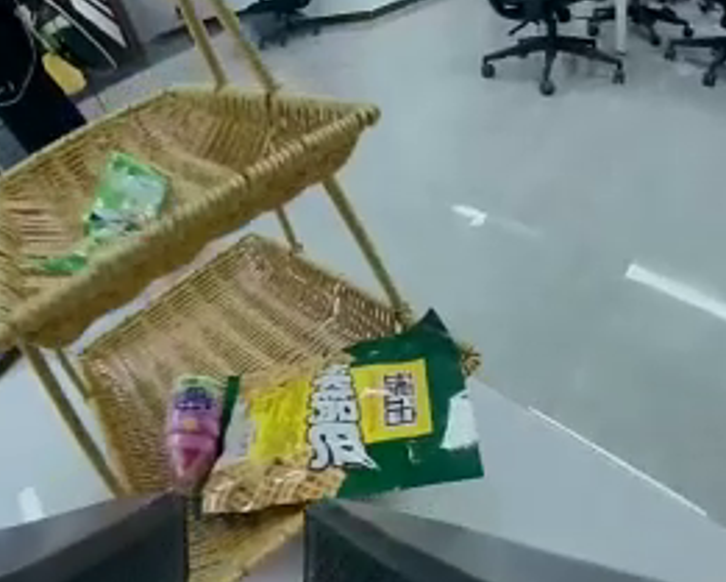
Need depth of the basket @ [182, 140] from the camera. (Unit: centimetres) 24.5
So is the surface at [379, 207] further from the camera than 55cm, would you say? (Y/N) Y
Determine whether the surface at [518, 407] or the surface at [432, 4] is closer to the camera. surface at [518, 407]
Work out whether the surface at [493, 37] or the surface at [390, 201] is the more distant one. surface at [493, 37]
